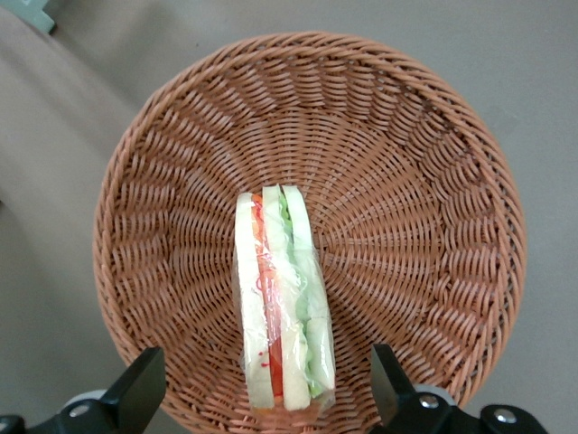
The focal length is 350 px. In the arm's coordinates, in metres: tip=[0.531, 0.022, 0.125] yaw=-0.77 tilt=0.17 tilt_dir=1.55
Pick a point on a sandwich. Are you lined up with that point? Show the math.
Sandwich: pixel (282, 308)
Where the gripper would land: (275, 316)
Gap right in the picture ≈ 0.004 m
Gap up in the picture ≈ 0.003 m
Picture right, in the arm's axes = (cos(yaw), sin(yaw)) = (cos(-0.77), sin(-0.77)) = (0.718, -0.696)
Picture up, in the arm's axes = (-sin(yaw), cos(yaw)) = (0.696, 0.718)
Move = gap right × picture right + gap up × picture up = 0.004 × (0.718, -0.696) + 0.003 × (0.696, 0.718) = (0.005, -0.001) m
New position = tip + move = (0.531, 0.022) + (0.005, -0.001) = (0.536, 0.021) m
Length of the move = √(0.005² + (-0.001)²) = 0.005 m
Lined up (within 0.02 m)? 0.005 < 0.02, so yes
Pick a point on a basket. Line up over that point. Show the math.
Basket: pixel (433, 181)
Where the gripper would land: (275, 316)
Gap right in the picture ≈ 0.108 m
Gap up in the picture ≈ 0.077 m
Picture right, in the arm's axes = (cos(yaw), sin(yaw)) = (cos(-0.77), sin(-0.77)) = (0.718, -0.696)
Picture up, in the arm's axes = (-sin(yaw), cos(yaw)) = (0.696, 0.718)
Move = gap right × picture right + gap up × picture up = 0.108 × (0.718, -0.696) + 0.077 × (0.696, 0.718) = (0.131, -0.020) m
New position = tip + move = (0.531, 0.022) + (0.131, -0.020) = (0.662, 0.002) m
Length of the move = √(0.131² + (-0.020)²) = 0.133 m
Lined up already (within 0.02 m)? 0.133 ≥ 0.02, so no
